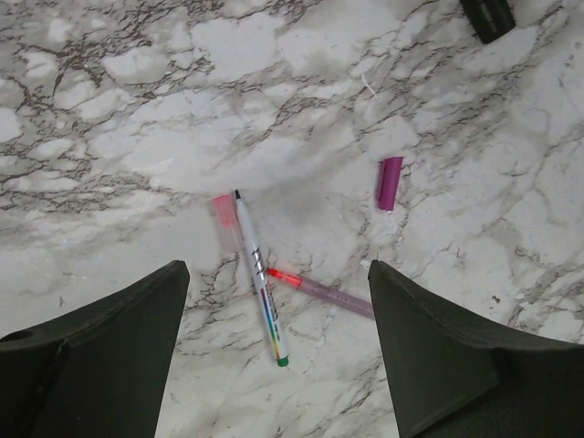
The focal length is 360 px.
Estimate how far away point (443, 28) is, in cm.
27.8
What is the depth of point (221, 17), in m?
0.24
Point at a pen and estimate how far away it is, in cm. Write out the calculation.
Position in the image: (252, 250)
Endpoints: (235, 191), (285, 365)
Apparent size = √((285 - 235)² + (365 - 191)²) = 181 px
True size ≈ 13.5 cm
Depth = focal length · true size / apparent size = 360 · 13.5 / 181 = 26.9 cm
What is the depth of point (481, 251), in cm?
30.7
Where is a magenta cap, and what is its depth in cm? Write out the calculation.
Position in the image: (390, 169)
Endpoints: (383, 209), (392, 157)
Apparent size = √((392 - 383)² + (209 - 157)²) = 53 px
True size ≈ 4.0 cm
Depth = focal length · true size / apparent size = 360 · 4.0 / 53 = 27.2 cm
